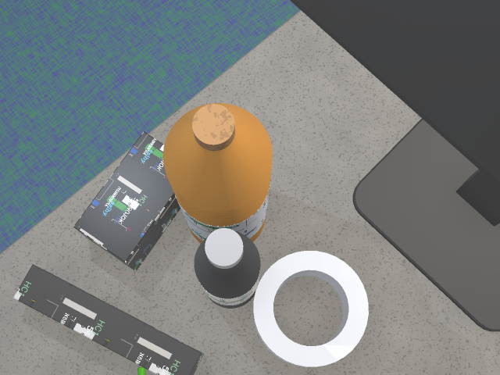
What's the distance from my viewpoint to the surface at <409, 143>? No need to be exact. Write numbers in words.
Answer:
eighty-five centimetres
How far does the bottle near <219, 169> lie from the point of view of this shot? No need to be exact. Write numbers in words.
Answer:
fifty-seven centimetres
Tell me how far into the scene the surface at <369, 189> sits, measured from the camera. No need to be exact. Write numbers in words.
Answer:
eighty-three centimetres
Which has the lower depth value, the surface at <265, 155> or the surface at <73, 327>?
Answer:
the surface at <265, 155>
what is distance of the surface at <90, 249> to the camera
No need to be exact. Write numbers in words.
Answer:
eighty-three centimetres
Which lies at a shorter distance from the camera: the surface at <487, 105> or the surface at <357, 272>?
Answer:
the surface at <487, 105>
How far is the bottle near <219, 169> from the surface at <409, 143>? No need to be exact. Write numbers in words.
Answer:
thirty-four centimetres
